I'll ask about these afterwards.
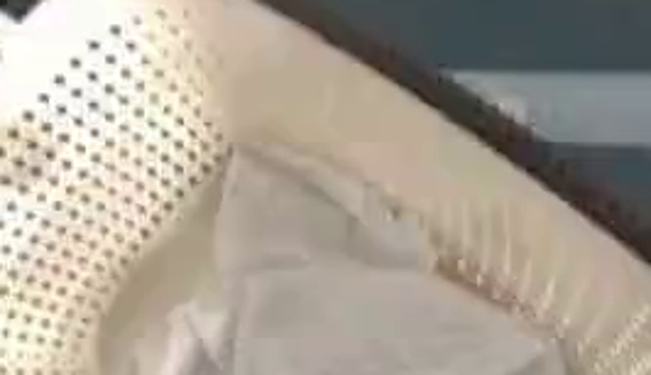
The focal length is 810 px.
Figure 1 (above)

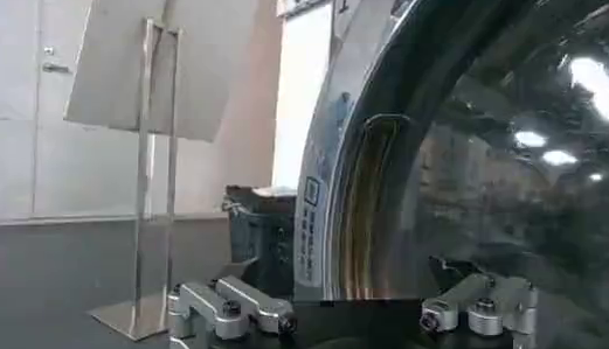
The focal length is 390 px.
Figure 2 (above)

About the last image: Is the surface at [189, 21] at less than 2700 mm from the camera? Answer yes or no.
yes
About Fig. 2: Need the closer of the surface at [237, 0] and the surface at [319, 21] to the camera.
The surface at [237, 0] is closer.
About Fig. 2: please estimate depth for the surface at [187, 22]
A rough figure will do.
Around 1430 mm.
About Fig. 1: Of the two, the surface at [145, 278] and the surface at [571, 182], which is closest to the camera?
The surface at [571, 182] is closest.
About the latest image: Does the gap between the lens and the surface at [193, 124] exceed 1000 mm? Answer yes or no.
yes
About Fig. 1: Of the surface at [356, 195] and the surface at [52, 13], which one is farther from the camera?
The surface at [356, 195], it's more distant.
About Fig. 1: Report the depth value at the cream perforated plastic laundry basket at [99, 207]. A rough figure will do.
The camera is 459 mm from the cream perforated plastic laundry basket at [99, 207].
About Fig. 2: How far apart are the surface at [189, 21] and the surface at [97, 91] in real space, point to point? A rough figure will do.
It comes to 409 mm.
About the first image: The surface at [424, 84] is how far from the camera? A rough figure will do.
The depth is 302 mm.
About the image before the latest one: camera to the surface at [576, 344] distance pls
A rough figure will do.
About 404 mm from the camera.
